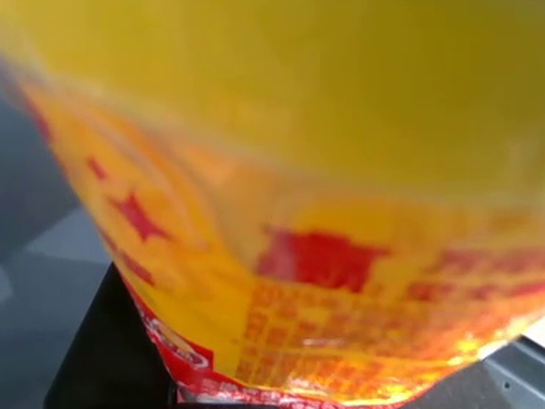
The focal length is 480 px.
far object the surface at <523, 383> vs the surface at <25, 289> - the surface at <523, 383>
the surface at <43, 193> z distance from camera - 28.1 cm
the surface at <81, 250> distance to camera - 26.7 cm
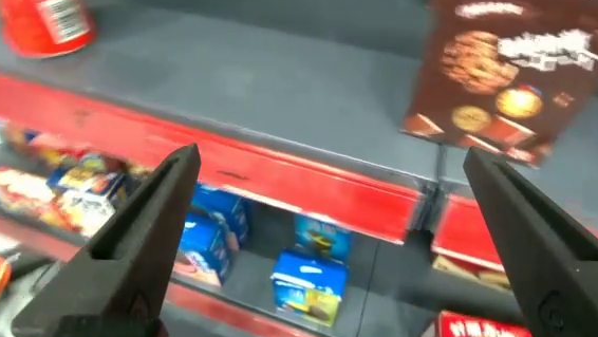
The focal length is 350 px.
far object the surface at <438, 208> vs the surface at <135, 71> - the surface at <135, 71>
the surface at <30, 216> z distance from camera - 68.9 cm
the surface at <322, 96> distance to camera - 27.2 cm
